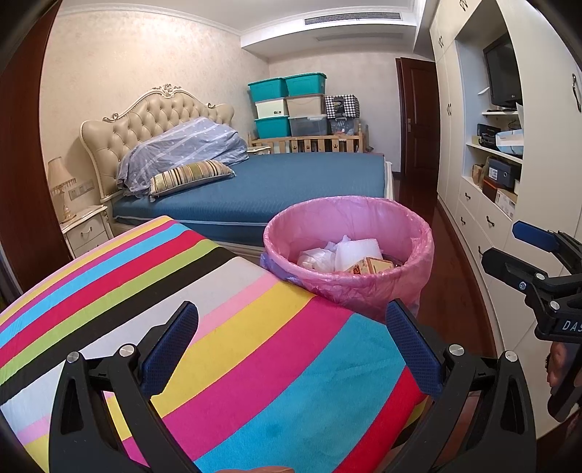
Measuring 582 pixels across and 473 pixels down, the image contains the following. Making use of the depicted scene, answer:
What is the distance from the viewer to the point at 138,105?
1.459m

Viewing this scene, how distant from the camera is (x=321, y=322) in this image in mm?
185

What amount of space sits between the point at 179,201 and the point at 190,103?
1715 mm

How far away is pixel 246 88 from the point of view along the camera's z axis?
295.3cm

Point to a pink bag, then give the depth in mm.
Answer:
(349, 233), 408 mm

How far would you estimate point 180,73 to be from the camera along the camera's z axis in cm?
183.9

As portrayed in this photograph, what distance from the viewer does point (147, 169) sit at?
4.382 feet

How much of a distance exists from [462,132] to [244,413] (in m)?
2.121

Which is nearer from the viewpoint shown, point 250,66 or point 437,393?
point 437,393

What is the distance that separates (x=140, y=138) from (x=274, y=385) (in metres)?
2.247

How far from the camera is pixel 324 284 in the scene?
0.211m

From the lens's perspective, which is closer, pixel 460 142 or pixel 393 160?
pixel 460 142

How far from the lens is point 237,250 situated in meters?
0.952

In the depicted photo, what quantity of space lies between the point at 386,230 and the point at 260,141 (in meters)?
3.365

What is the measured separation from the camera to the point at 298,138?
118.85 inches

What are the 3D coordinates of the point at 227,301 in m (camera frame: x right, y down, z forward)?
(-0.067, 0.062, 0.217)

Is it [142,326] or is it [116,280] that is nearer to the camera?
[142,326]

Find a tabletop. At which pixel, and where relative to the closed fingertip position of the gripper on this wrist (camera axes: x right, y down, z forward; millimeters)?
[204, 328], offset (-82, 47, 55)

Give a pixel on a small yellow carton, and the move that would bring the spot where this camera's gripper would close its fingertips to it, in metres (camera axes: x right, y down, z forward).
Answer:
(369, 266), offset (0.084, -0.006, 0.109)

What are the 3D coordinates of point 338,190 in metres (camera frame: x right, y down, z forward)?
(0.198, -0.216, 0.952)
